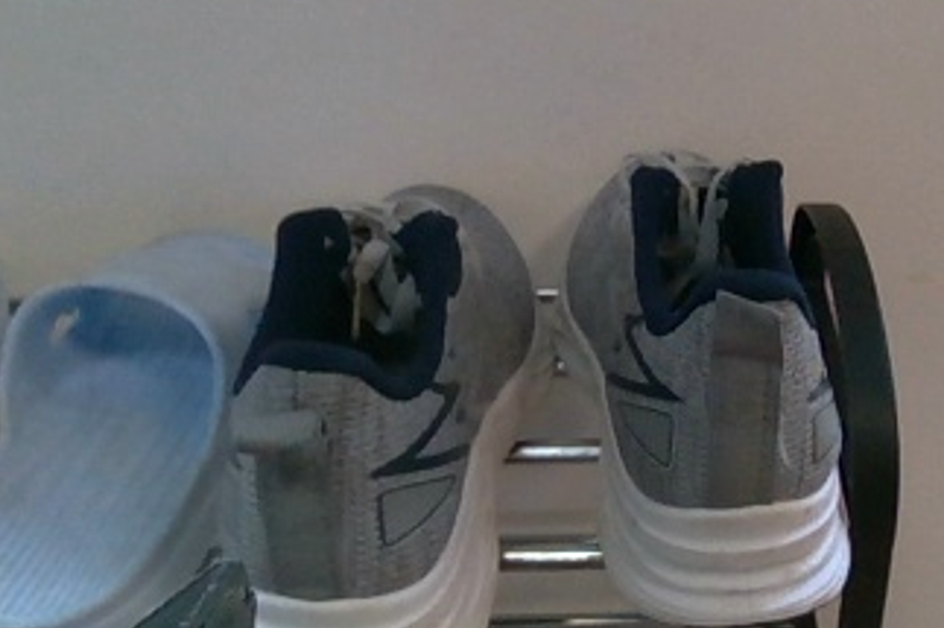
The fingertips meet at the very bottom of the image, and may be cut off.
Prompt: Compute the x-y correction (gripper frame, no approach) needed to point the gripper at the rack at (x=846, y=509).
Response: 5.3 centimeters right; 15.4 centimeters down.

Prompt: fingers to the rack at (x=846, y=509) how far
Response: 26.5 centimeters.

